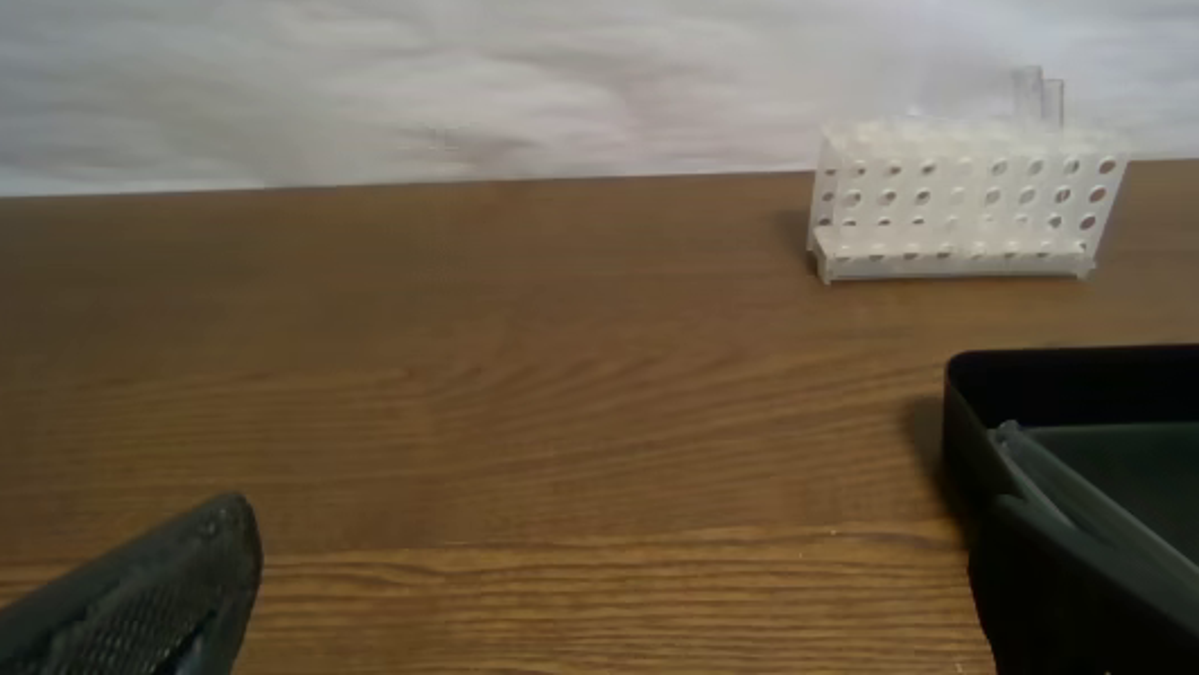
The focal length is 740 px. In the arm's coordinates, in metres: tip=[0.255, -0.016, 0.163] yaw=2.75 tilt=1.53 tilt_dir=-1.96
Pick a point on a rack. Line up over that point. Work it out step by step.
Rack: at (965, 202)
Going straight down, the gripper lands: below the picture
Offset right in the picture ≈ 0.199 m
Offset up in the picture ≈ 0.368 m
Picture right, in the arm's axes = (cos(yaw), sin(yaw)) = (cos(2.75), sin(2.75)) = (-0.924, 0.382)
Picture up, in the arm's axes = (-sin(yaw), cos(yaw)) = (-0.382, -0.924)
Move = offset right * picture right + offset up * picture up = 0.199 * (-0.924, 0.382) + 0.368 * (-0.382, -0.924) = (-0.324, -0.264) m
New position = tip + move = (0.255, -0.016) + (-0.324, -0.264) = (-0.069, -0.280) m
Distance to move = sqrt((-0.324)^2 + (-0.264)^2) = 0.418 m
Lined up before the move (within 0.02 m)? 0.418 >= 0.02, so no
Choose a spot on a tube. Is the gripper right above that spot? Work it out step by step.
Tube: at (1078, 506)
Going straight down, the gripper lands: below the picture
Offset right in the picture ≈ 0.189 m
Offset up in the picture ≈ 0.170 m
Picture right, in the arm's axes = (cos(yaw), sin(yaw)) = (cos(2.75), sin(2.75)) = (-0.924, 0.382)
Picture up, in the arm's axes = (-sin(yaw), cos(yaw)) = (-0.382, -0.924)
Move = offset right * picture right + offset up * picture up = 0.189 * (-0.924, 0.382) + 0.170 * (-0.382, -0.924) = (-0.240, -0.085) m
New position = tip + move = (0.255, -0.016) + (-0.240, -0.085) = (0.015, -0.101) m
Distance to move = sqrt((-0.240)^2 + (-0.085)^2) = 0.255 m
Lined up (within 0.02 m)? 0.255 >= 0.02, so no
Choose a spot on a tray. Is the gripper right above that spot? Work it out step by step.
Tray: at (1168, 380)
Going straight down, the gripper lands: below the picture
Offset right in the picture ≈ 0.254 m
Offset up in the picture ≈ 0.229 m
Picture right, in the arm's axes = (cos(yaw), sin(yaw)) = (cos(2.75), sin(2.75)) = (-0.924, 0.382)
Picture up, in the arm's axes = (-sin(yaw), cos(yaw)) = (-0.382, -0.924)
Move = offset right * picture right + offset up * picture up = 0.254 * (-0.924, 0.382) + 0.229 * (-0.382, -0.924) = (-0.322, -0.115) m
New position = tip + move = (0.255, -0.016) + (-0.322, -0.115) = (-0.067, -0.131) m
Distance to move = sqrt((-0.322)^2 + (-0.115)^2) = 0.342 m
Lined up (within 0.02 m)? 0.342 >= 0.02, so no
